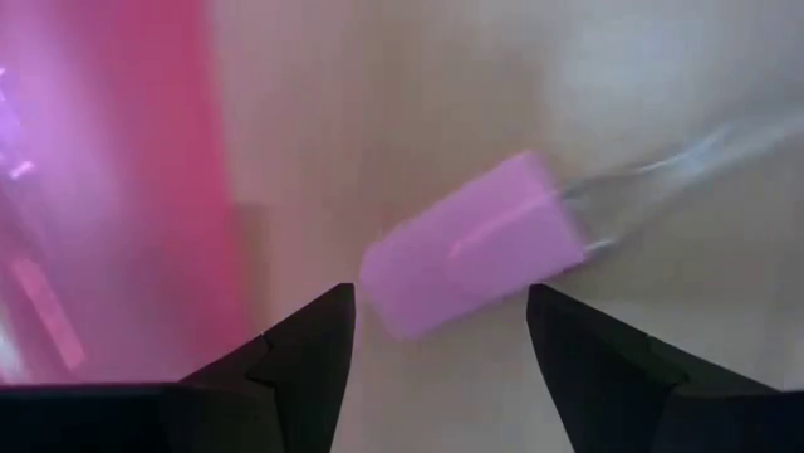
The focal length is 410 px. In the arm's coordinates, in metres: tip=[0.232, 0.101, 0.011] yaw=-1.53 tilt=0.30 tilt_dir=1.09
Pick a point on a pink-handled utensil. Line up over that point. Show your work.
Pink-handled utensil: pixel (471, 246)
Going straight down, the gripper lands at: (447, 293)
Gap right in the picture ≈ 0.007 m
Gap up in the picture ≈ 0.014 m
Picture right, in the arm's axes = (cos(yaw), sin(yaw)) = (cos(-1.53), sin(-1.53)) = (0.041, -0.999)
Picture up, in the arm's axes = (-sin(yaw), cos(yaw)) = (0.999, 0.041)
Move = gap right * picture right + gap up * picture up = 0.007 * (0.041, -0.999) + 0.014 * (0.999, 0.041) = (0.014, -0.006) m
Target = tip + move = (0.232, 0.101) + (0.014, -0.006) = (0.246, 0.095) m
Distance to move = sqrt(0.014^2 + (-0.006)^2) = 0.015 m
Lined up before moving (within 0.02 m)? 0.015 < 0.02, so yes
